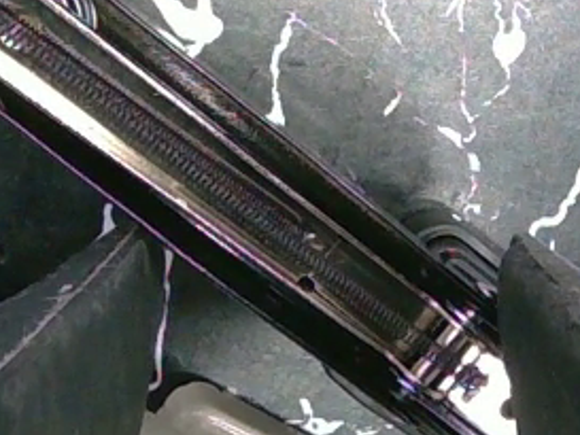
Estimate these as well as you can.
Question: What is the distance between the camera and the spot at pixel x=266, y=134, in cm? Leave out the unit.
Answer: 14.5

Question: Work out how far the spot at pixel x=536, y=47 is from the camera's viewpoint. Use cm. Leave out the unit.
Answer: 16.2

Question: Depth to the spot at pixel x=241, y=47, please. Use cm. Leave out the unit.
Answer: 15.3

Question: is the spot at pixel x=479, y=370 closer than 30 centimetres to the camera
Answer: Yes

